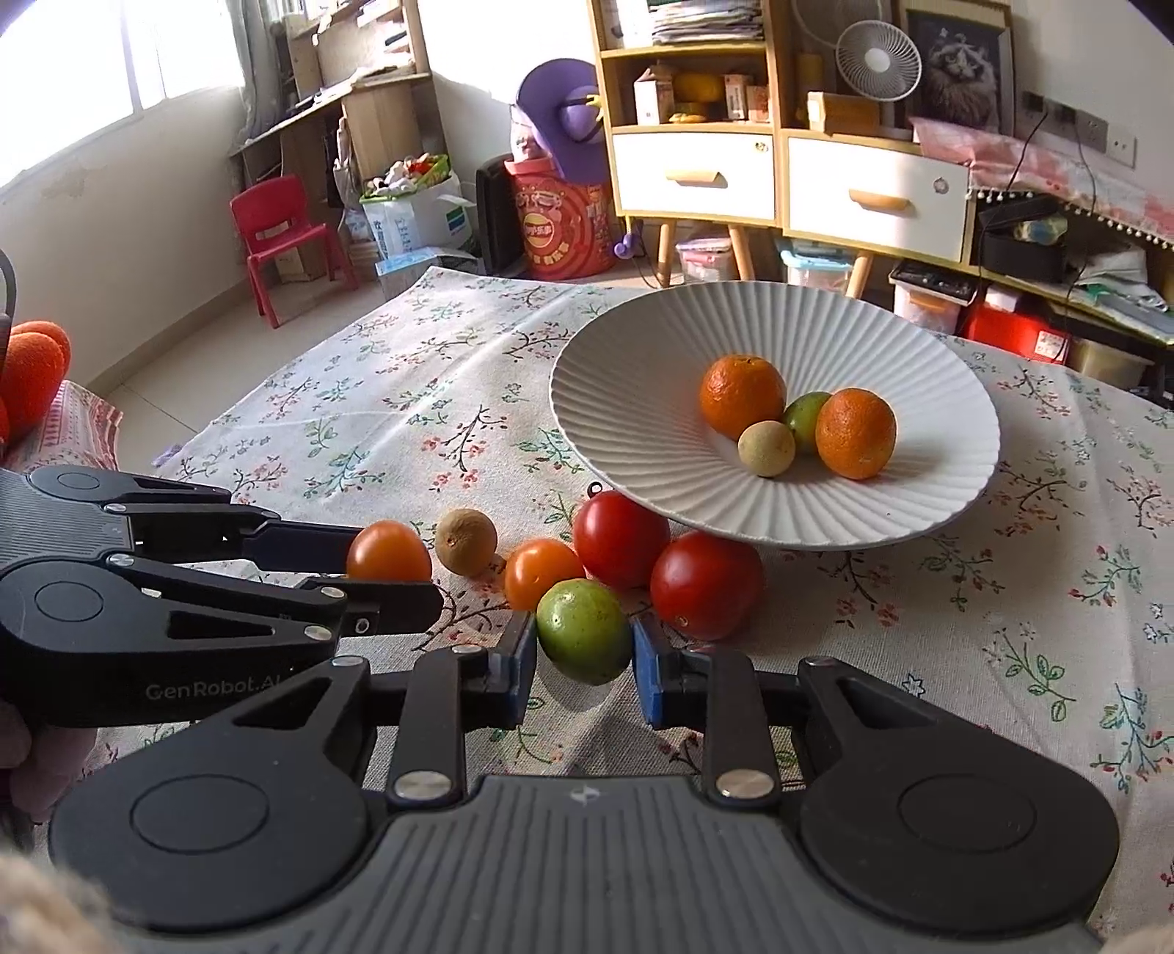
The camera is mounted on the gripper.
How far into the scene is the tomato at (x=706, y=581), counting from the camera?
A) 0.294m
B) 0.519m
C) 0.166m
C
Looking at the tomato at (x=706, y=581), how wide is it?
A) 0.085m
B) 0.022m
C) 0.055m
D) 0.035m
D
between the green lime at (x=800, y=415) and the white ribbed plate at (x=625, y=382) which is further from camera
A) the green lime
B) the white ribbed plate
B
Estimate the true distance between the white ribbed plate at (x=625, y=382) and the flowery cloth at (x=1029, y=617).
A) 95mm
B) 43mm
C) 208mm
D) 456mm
C
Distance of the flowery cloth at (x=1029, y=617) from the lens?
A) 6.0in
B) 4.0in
A
